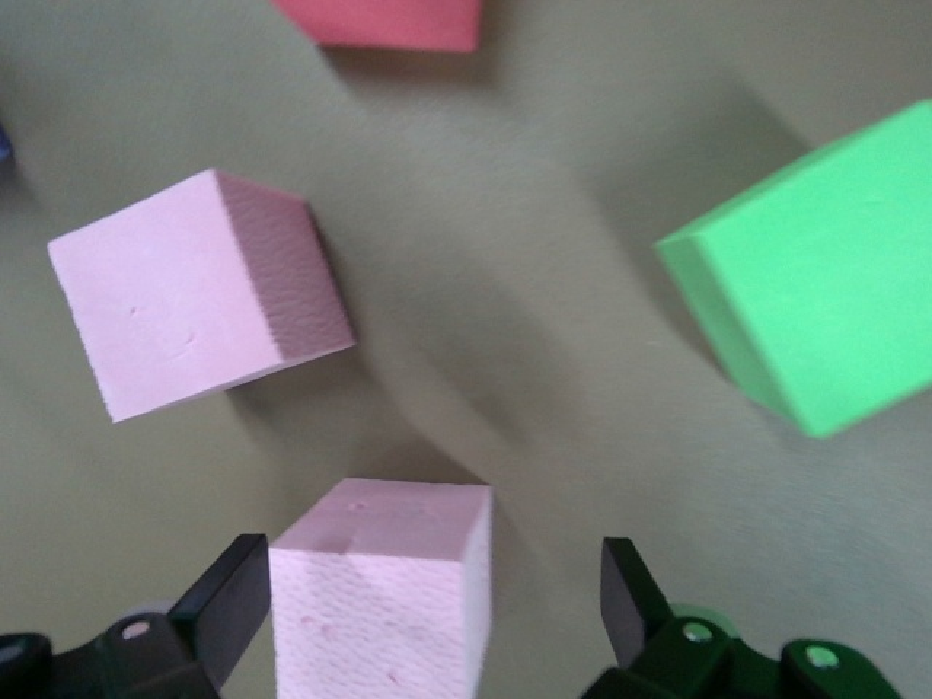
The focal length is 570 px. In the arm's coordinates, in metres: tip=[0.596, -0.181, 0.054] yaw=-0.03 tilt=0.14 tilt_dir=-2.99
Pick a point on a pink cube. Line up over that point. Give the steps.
Pink cube: at (425, 25)
Where the gripper would land: (435, 569)
Error right in the image: about -0.006 m
Error up in the image: about 0.166 m
Image right, in the arm's axes = (cos(yaw), sin(yaw)) = (cos(-0.03), sin(-0.03)) = (1.000, -0.030)
Image up, in the arm's axes = (-sin(yaw), cos(yaw)) = (0.030, 1.000)
Move = error right * image right + error up * image up = -0.006 * (1.000, -0.030) + 0.166 * (0.030, 1.000) = (-0.001, 0.166) m
New position = tip + move = (0.596, -0.181) + (-0.001, 0.166) = (0.595, -0.015) m
Distance to move = sqrt((-0.001)^2 + 0.166^2) = 0.166 m
Lined up before the move (within 0.02 m)? 0.166 >= 0.02, so no
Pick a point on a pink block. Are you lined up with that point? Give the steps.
Pink block: at (201, 291)
Where the gripper would land: (435, 569)
Error right in the image: about -0.068 m
Error up in the image: about 0.082 m
Image right, in the arm's axes = (cos(yaw), sin(yaw)) = (cos(-0.03), sin(-0.03)) = (1.000, -0.030)
Image up, in the arm's axes = (-sin(yaw), cos(yaw)) = (0.030, 1.000)
Move = error right * image right + error up * image up = -0.068 * (1.000, -0.030) + 0.082 * (0.030, 1.000) = (-0.066, 0.084) m
New position = tip + move = (0.596, -0.181) + (-0.066, 0.084) = (0.530, -0.097) m
Distance to move = sqrt((-0.066)^2 + 0.084^2) = 0.107 m
Lined up (within 0.02 m)? 0.107 >= 0.02, so no
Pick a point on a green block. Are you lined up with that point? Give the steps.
Green block: at (804, 277)
Where the gripper would land: (435, 569)
Error right in the image: about 0.097 m
Error up in the image: about 0.082 m
Image right, in the arm's axes = (cos(yaw), sin(yaw)) = (cos(-0.03), sin(-0.03)) = (1.000, -0.030)
Image up, in the arm's axes = (-sin(yaw), cos(yaw)) = (0.030, 1.000)
Move = error right * image right + error up * image up = 0.097 * (1.000, -0.030) + 0.082 * (0.030, 1.000) = (0.099, 0.079) m
New position = tip + move = (0.596, -0.181) + (0.099, 0.079) = (0.695, -0.102) m
Distance to move = sqrt(0.099^2 + 0.079^2) = 0.127 m
Lined up (within 0.02 m)? 0.127 >= 0.02, so no
